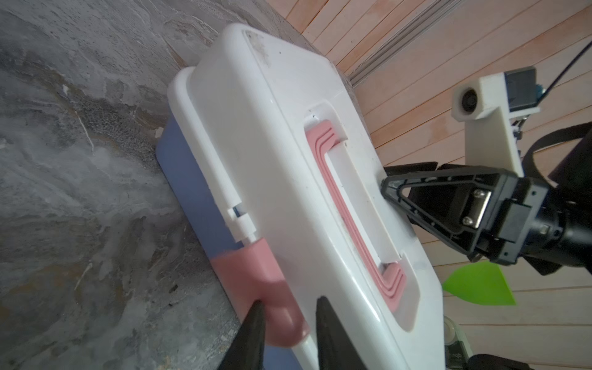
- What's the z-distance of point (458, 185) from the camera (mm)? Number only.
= 175
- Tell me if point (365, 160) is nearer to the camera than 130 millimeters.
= No
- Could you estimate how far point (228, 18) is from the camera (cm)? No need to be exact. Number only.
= 34
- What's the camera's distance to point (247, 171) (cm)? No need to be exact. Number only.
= 12
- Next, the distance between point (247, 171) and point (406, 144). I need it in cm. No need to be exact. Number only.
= 70
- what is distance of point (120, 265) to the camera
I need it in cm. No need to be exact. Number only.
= 14
